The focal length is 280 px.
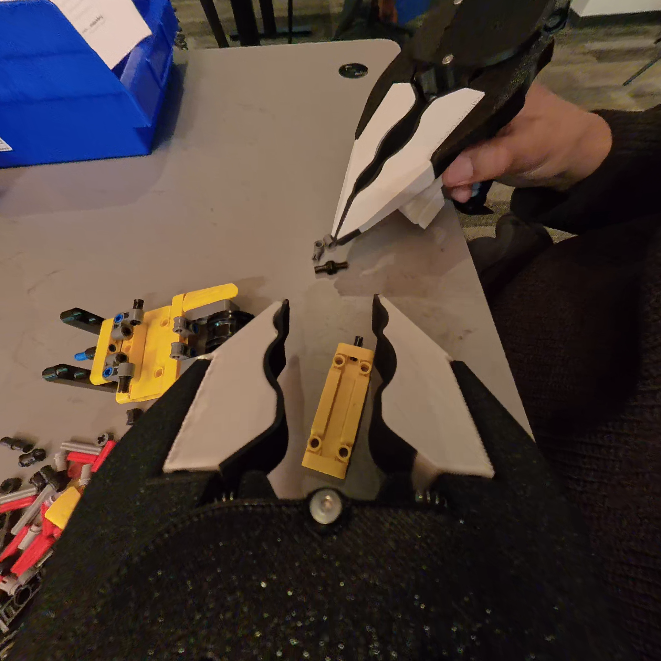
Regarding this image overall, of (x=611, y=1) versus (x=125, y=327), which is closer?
(x=125, y=327)

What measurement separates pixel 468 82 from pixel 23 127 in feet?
1.125

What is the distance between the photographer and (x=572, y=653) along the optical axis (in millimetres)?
37

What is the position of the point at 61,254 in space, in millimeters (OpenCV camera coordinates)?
(-210, -59, 217)

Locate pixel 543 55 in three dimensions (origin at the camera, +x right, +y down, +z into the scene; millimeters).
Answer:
(102, -132, 133)

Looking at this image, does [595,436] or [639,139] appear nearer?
[595,436]

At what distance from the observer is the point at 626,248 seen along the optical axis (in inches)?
7.31

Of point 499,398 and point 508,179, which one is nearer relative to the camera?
point 499,398

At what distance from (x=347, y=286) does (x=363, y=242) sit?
1.67 inches

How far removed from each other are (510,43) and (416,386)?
177 mm

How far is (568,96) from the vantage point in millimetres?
1567

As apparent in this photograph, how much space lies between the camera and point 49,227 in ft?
0.753

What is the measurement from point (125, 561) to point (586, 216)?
0.343 m

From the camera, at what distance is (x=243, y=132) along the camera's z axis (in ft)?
0.914

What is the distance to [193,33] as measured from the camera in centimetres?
201.1

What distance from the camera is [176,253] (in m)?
0.215

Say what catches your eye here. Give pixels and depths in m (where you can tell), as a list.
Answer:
- cable grommet (353,70)
- blue storage bin (71,107): 0.222 m
- grey desk (250,161): 0.260 m

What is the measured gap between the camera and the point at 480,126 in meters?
0.138
